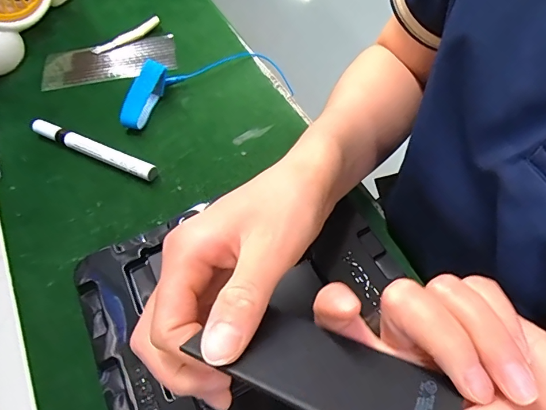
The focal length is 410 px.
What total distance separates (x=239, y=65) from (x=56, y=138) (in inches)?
8.13

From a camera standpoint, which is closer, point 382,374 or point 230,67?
point 382,374

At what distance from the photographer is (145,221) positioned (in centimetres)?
36.0

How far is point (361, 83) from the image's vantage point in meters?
0.340

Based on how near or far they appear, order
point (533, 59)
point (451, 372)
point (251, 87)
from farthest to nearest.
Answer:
point (251, 87), point (533, 59), point (451, 372)

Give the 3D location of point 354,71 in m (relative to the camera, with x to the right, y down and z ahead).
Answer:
(0.072, -0.118, 0.363)

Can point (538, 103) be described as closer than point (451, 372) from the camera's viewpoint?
No

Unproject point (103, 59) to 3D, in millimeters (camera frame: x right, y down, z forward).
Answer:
(-197, -168, 479)

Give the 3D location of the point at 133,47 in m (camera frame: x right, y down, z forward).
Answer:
(-0.165, -0.185, 0.487)

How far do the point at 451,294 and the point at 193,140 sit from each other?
0.978 ft

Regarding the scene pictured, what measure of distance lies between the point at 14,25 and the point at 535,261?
0.538 metres

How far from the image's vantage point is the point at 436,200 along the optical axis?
10.32 inches

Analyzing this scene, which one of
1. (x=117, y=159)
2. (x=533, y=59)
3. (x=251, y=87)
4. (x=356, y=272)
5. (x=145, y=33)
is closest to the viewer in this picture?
(x=533, y=59)

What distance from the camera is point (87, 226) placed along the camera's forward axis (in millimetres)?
363

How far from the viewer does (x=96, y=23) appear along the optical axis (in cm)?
52.3

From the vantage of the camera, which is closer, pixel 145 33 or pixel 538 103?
pixel 538 103

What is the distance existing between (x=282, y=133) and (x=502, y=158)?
9.14 inches

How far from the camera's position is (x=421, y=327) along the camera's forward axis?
166 mm

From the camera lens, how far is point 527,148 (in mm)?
193

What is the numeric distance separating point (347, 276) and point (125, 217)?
0.651 feet

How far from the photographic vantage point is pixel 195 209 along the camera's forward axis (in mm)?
336

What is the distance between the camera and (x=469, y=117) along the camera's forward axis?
217 millimetres

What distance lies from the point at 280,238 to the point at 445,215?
0.123 m
